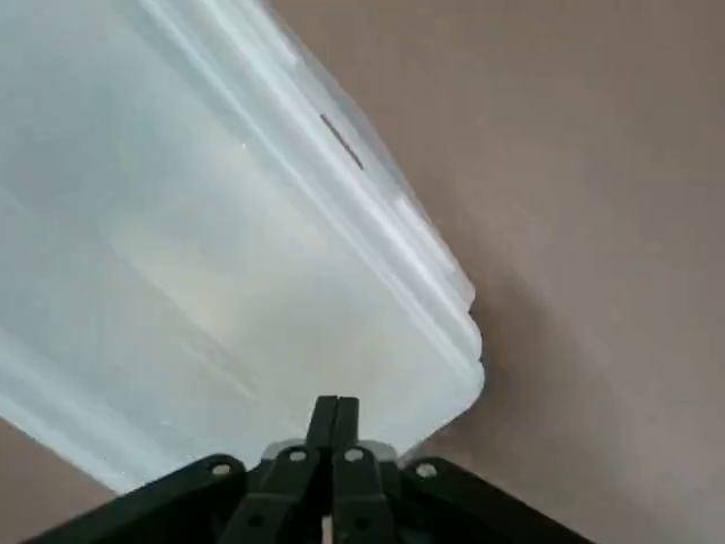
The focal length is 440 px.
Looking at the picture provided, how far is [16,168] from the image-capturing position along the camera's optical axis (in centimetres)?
23.9

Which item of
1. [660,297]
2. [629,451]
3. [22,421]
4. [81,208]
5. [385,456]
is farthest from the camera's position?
[629,451]

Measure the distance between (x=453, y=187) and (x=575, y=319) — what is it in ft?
0.452

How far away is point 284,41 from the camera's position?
0.145 metres

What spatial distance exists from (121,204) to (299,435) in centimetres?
18.5

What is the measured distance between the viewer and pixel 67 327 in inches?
10.79

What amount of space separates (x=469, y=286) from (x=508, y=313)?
0.038 meters

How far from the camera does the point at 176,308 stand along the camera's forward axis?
27.5cm

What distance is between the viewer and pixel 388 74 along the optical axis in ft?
0.814

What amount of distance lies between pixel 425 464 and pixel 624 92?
10.48 inches

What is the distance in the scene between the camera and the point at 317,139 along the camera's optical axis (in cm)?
14.8

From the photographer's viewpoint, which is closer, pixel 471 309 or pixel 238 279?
pixel 238 279

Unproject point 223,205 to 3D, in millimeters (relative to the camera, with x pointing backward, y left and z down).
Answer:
(-256, 80, -38)

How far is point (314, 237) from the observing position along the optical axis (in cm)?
26.7

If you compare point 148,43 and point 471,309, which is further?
point 471,309

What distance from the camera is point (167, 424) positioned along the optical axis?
11.90 inches

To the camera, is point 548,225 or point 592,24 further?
point 548,225

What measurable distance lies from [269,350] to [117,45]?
18.9 centimetres

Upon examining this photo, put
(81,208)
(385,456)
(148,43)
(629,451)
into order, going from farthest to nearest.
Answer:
(629,451)
(81,208)
(148,43)
(385,456)

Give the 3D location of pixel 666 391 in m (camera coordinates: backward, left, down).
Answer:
(-0.351, -0.245, 0.097)

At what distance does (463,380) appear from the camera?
0.907 ft

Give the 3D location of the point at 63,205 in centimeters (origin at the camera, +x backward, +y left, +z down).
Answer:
(-24.8, 16.9, -3.7)

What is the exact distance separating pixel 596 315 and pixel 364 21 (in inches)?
9.86
